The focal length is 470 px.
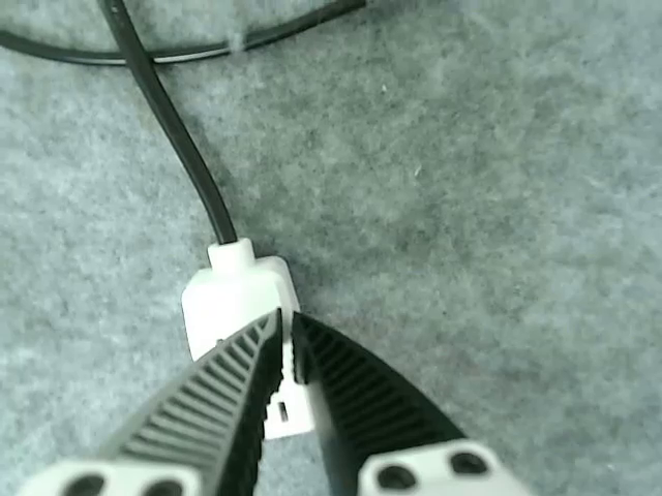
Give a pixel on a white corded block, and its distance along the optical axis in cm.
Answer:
(229,300), 12.9 cm

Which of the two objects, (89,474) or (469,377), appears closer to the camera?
(89,474)

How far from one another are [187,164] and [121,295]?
4.7 centimetres

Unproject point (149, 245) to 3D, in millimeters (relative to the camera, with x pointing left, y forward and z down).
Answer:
(50, 138, 0)

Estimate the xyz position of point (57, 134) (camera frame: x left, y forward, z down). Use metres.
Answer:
(0.073, 0.131, -0.030)

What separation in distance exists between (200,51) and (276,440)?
122 millimetres

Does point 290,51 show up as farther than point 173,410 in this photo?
Yes

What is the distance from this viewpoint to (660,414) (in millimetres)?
167

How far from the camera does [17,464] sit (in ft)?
0.53

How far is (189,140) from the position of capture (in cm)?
13.0

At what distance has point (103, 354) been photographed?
0.490 feet

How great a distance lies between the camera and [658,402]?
164 millimetres

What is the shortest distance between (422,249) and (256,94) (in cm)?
6.8

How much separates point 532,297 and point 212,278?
0.327 ft

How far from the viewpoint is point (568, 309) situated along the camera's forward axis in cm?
15.2

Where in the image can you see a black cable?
(171, 129)

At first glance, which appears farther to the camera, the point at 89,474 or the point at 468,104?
the point at 468,104

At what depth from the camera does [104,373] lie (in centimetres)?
15.1

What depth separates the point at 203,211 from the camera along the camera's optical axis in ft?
0.45
